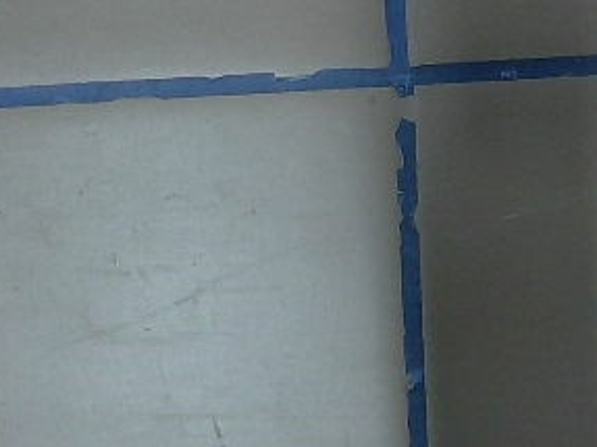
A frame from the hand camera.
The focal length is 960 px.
Estimate how far from the lens pixel (498, 369) is.
[1] 20 inches
[2] 41 inches
1
Taking 10 inches as the threshold, is pixel (496, 19) beyond it from the camera?
[1] Yes
[2] No
1
what is distance of pixel (429, 331) to the camera
[1] 11 inches
[2] 20 inches
2
How far do you reckon pixel (163, 373) is from pixel (496, 19)?
[1] 10 inches
[2] 24 inches
[3] 15 inches
[4] 6 inches
1
Taking depth into account, what's the distance between pixel (429, 331) and pixel (231, 21)?
[1] 15 inches
[2] 32 inches
[3] 7 inches
3
Distance of pixel (209, 46) from the lens?
[1] 19 inches
[2] 12 inches
1
